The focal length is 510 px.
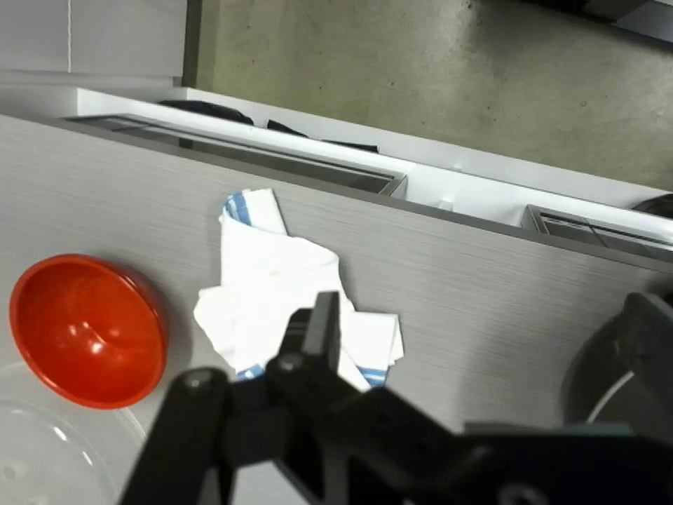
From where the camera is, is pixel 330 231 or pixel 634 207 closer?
pixel 330 231

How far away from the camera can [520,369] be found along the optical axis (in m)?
0.46

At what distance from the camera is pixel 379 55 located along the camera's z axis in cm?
131.4

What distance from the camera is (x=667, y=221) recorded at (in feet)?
2.53

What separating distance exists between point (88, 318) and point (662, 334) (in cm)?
55.2

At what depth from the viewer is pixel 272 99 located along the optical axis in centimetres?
143.3

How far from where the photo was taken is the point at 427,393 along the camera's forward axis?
1.633ft

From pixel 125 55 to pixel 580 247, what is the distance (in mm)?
1066

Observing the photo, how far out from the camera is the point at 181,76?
4.496 feet

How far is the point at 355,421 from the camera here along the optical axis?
0.295 feet

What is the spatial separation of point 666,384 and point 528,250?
0.32 m

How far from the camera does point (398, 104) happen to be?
4.379 ft

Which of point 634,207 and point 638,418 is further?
point 634,207

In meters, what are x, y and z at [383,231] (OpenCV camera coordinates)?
(0.043, -0.019, 0.458)

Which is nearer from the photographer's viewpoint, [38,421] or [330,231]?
[330,231]

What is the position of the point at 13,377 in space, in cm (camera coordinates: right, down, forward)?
(-36.9, 14.4, 62.8)

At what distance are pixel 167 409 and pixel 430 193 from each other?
0.80 meters
